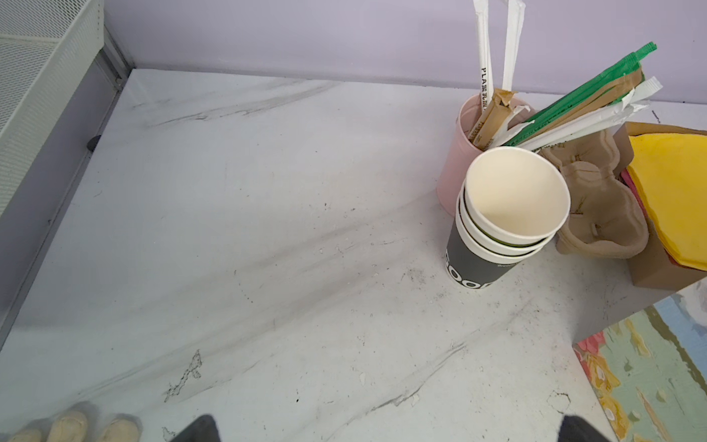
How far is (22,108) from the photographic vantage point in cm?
26.0

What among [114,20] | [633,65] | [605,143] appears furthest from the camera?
[114,20]

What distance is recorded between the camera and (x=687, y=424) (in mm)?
205

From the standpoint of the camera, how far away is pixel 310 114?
520 millimetres

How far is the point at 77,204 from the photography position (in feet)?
1.46

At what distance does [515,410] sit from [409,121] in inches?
15.06

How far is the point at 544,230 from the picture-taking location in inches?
10.55

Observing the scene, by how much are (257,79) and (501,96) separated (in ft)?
1.32

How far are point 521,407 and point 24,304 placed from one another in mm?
516

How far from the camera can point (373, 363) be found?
1.123ft

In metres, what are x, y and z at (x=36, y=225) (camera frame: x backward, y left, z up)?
(-0.425, 0.350, -0.007)

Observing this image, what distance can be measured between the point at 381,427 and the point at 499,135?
0.917ft

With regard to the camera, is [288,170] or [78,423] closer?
[78,423]

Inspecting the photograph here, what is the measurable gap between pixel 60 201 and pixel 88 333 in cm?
17.1

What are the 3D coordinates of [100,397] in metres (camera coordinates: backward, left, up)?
(-0.336, 0.232, -0.155)

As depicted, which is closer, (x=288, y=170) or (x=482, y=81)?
(x=482, y=81)

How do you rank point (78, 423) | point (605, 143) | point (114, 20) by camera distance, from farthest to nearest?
1. point (114, 20)
2. point (605, 143)
3. point (78, 423)

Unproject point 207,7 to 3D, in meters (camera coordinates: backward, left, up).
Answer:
(-0.520, 0.198, 0.277)

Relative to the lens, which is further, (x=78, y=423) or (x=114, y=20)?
(x=114, y=20)

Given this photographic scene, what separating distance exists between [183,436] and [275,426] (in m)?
0.27

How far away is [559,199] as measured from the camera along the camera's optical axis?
0.27 m

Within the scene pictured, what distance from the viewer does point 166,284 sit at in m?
0.39

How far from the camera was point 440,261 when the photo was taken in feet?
1.31
